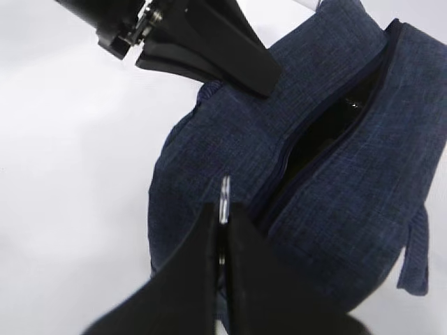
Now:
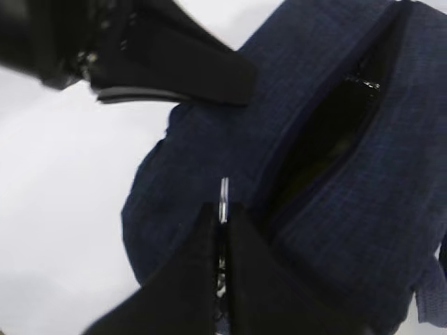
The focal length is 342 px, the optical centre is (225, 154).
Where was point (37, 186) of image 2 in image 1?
[24, 157]
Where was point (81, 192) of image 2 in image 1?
[71, 171]
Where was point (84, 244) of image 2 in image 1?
[68, 221]
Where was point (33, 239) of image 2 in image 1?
[13, 209]
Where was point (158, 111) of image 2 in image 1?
[159, 107]
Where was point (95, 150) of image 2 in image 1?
[90, 132]
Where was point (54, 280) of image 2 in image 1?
[32, 252]
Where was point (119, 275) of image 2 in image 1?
[101, 256]
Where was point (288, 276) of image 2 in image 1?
on the gripper
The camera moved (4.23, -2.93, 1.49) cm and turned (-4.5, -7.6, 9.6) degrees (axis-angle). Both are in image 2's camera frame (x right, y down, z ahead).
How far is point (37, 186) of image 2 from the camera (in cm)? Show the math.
Same point in image 1: (24, 157)
Lens distortion: small
With the camera's turn undone = (24, 157) rotated by (4.5, 7.6, -9.6) degrees = (82, 159)
Shift in x = 82 - 37 = 45 px
Pixels from centre = 82 - 225 = -143 px
Depth = (focal length * move right - pixels from centre * move ahead) / shift = (342 * 4.23 - (-143) * 1.49) / 45 = (1446.66 - (-213.07)) / 45 = 1659.73 / 45 = 36.9 cm
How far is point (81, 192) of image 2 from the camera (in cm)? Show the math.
Same point in image 1: (71, 171)
Lens distortion: small
With the camera's turn undone = (71, 171) rotated by (4.5, 7.6, -9.6) degrees = (125, 165)
Shift in x = 125 - 81 = 44 px
Pixels from centre = 125 - 225 = -100 px
Depth = (focal length * move right - pixels from centre * move ahead) / shift = (342 * 4.23 - (-100) * 1.49) / 44 = (1446.66 - (-149)) / 44 = 1595.66 / 44 = 36.3 cm
